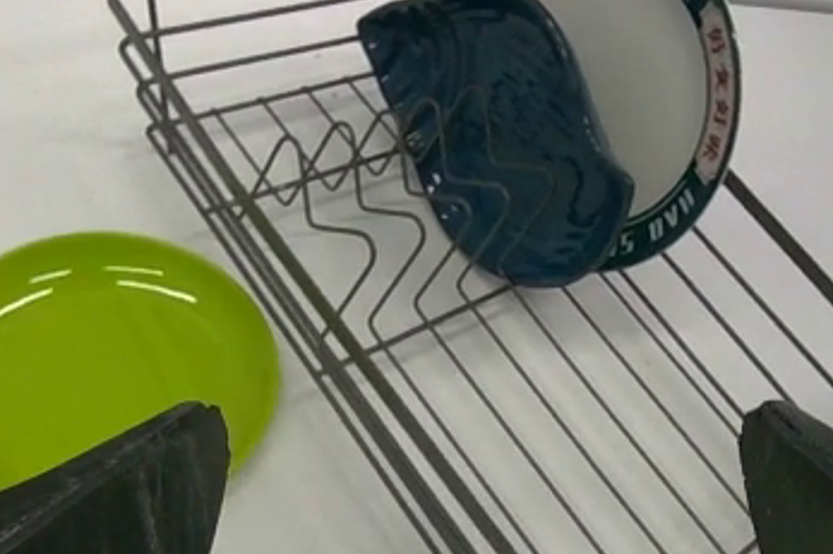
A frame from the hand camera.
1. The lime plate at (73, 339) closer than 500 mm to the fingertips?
yes
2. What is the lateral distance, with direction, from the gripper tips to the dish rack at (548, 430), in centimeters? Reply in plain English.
The side-to-side move that centers the gripper on the dish rack at (548, 430) is 2.1 cm right.
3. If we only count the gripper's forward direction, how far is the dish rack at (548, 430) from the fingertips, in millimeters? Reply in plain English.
The fingertips would draw level with the dish rack at (548, 430) after a forward move of 189 mm.
